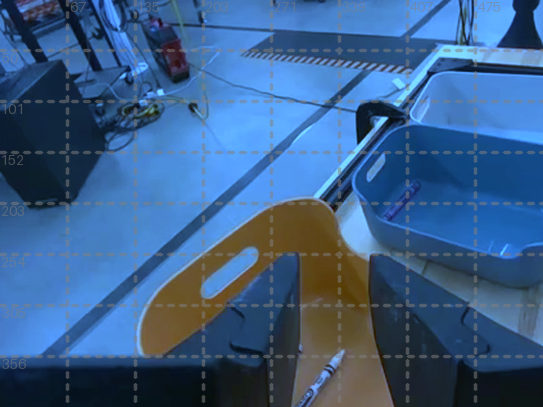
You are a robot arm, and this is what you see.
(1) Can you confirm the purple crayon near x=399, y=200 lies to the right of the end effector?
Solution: yes
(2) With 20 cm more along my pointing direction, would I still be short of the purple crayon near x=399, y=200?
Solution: yes
